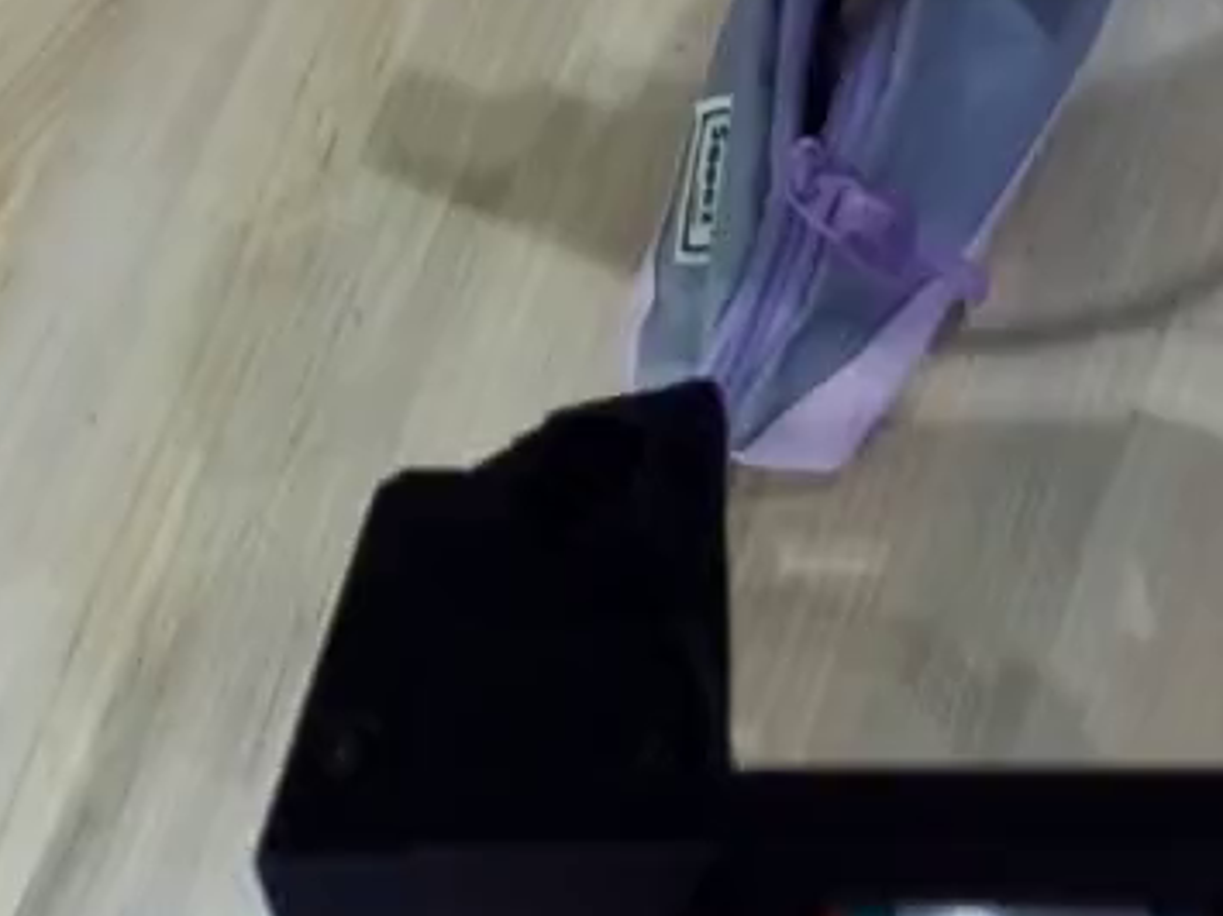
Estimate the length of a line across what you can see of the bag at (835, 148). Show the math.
Physical size ≈ 7.4 cm
Edges: (699, 104), (1007, 204)
Size in the image = √((1007 − 699)² + (204 − 104)²) = 324 px
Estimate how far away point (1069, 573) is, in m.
0.323
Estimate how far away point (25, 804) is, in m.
0.344
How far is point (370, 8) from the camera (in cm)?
37.1
